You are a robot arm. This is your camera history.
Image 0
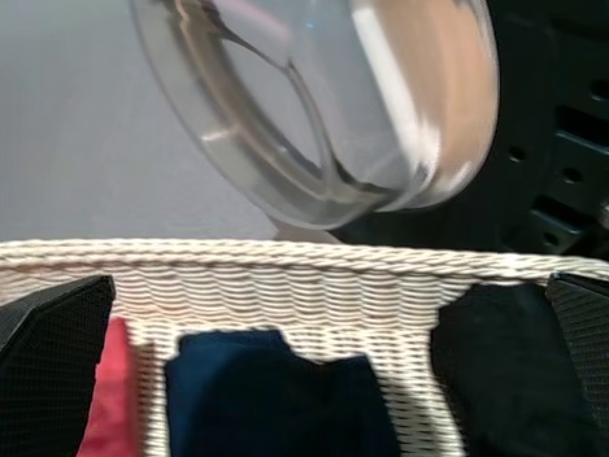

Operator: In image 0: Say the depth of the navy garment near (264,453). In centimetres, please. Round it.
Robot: 26
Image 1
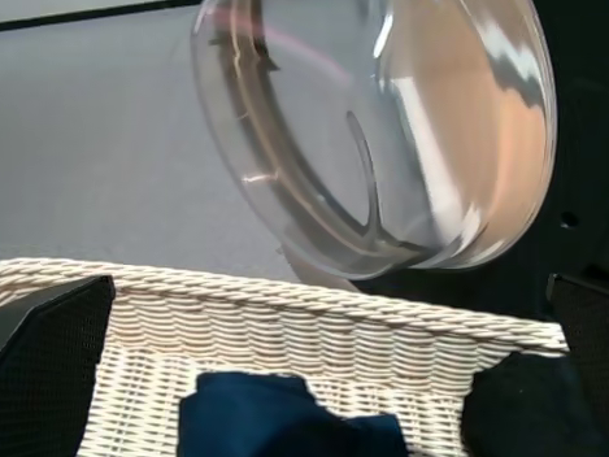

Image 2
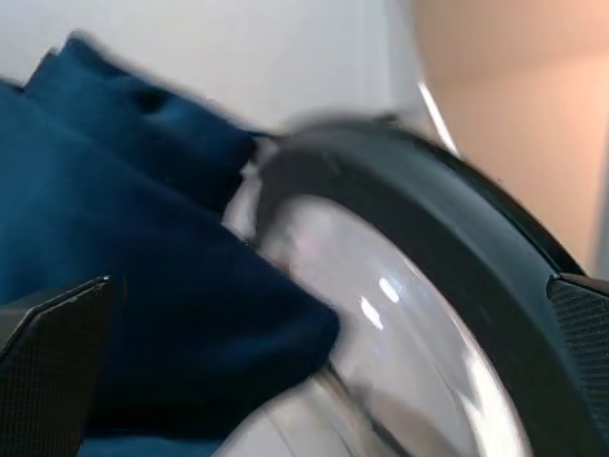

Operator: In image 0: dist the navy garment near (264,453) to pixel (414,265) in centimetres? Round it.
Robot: 14
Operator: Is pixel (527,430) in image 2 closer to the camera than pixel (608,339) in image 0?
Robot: no
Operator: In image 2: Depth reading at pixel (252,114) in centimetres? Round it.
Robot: 173
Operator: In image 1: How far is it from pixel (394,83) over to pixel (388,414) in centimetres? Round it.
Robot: 19
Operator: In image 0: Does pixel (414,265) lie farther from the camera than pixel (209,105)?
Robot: no
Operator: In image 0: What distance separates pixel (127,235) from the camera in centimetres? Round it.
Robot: 87
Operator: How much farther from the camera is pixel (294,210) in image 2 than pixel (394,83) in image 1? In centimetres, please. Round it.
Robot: 14
